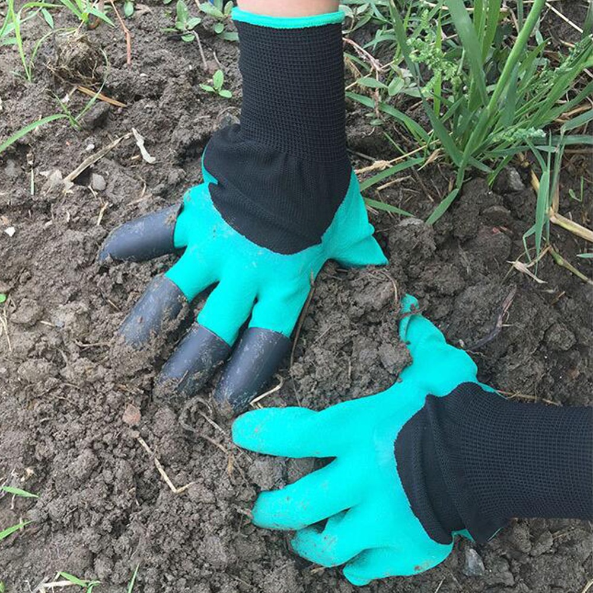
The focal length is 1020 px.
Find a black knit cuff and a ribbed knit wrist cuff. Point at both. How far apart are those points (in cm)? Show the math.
Black knit cuff: pixel (284, 139), depth ≈ 75.4 cm
Ribbed knit wrist cuff: pixel (287, 20), depth ≈ 70.7 cm
Gap in the image plane ≈ 7.5 cm
Depth gap = 75.4 - 70.7 = 4.7 cm
Distance = √(gap in the image plane² + depth gap²) = √(7.5² + 4.7²) = 8.9 cm
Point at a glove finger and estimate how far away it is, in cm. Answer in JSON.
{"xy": [309, 499], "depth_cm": 72.6}
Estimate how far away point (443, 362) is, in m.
0.77
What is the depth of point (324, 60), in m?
0.73
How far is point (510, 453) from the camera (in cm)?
72.2
